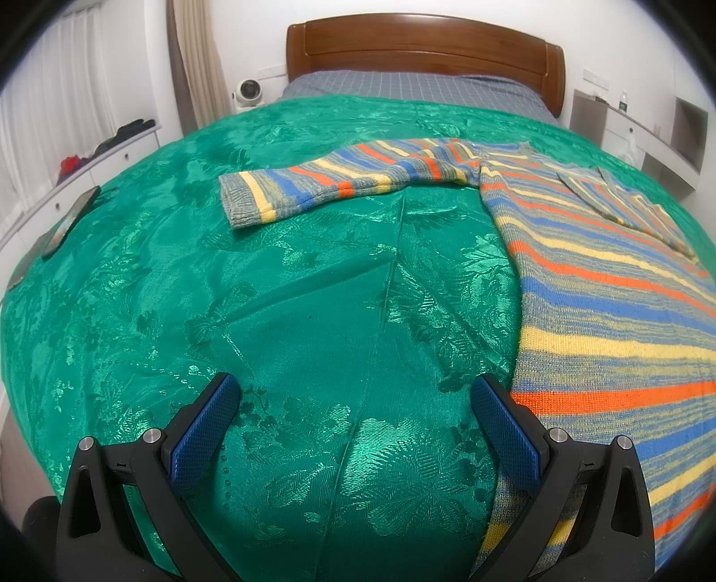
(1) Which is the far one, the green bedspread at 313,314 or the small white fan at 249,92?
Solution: the small white fan
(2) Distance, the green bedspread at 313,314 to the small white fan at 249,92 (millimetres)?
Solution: 2115 mm
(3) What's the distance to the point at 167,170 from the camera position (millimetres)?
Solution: 314 mm
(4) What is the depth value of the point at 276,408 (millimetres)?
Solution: 89 mm
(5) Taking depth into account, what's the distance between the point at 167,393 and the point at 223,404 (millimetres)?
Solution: 34 mm
